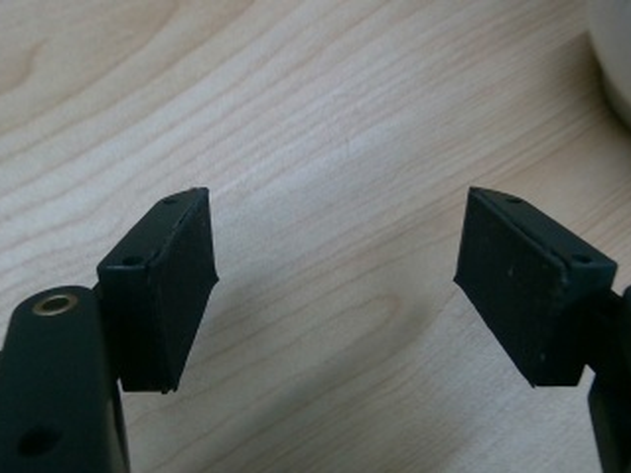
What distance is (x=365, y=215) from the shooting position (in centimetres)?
12.5

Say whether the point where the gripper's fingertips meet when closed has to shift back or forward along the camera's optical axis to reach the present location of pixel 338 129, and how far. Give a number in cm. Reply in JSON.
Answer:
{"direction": "forward", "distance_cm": 2.8}

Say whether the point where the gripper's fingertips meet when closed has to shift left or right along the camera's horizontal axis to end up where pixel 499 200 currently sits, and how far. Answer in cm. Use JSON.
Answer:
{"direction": "right", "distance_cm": 3.6}

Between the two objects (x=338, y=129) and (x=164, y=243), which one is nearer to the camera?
(x=164, y=243)

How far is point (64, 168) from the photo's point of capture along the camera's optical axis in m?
0.125

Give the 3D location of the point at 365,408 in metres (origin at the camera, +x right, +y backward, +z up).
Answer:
(0.013, -0.107, -0.043)

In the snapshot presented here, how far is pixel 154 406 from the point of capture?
0.104 metres

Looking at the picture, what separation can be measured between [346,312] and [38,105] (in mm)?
114

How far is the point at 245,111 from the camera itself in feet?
0.445

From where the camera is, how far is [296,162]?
0.427ft

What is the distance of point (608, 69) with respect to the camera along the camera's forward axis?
0.402ft

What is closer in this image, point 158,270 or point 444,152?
point 158,270

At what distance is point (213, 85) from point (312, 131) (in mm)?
36

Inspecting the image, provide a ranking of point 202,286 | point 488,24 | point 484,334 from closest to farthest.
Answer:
point 202,286 < point 484,334 < point 488,24

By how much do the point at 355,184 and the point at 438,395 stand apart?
0.063m

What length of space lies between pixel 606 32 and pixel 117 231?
14.5cm

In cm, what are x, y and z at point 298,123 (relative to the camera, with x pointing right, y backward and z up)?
(-0.5, -13.5, 3.6)

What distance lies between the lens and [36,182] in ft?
0.404

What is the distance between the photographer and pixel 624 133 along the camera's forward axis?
141 mm

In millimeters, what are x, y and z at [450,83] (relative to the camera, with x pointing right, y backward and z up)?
(46, -144, 52)

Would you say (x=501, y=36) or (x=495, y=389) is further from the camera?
(x=501, y=36)

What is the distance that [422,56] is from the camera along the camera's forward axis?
5.84 inches

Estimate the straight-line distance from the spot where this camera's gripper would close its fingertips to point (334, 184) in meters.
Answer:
0.023

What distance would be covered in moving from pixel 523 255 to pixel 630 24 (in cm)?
7.3

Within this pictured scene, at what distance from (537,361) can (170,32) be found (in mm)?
146

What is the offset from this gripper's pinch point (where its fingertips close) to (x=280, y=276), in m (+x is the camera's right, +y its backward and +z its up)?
(-0.014, -0.010, -0.016)

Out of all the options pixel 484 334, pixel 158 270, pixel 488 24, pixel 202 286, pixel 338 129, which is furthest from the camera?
pixel 488 24
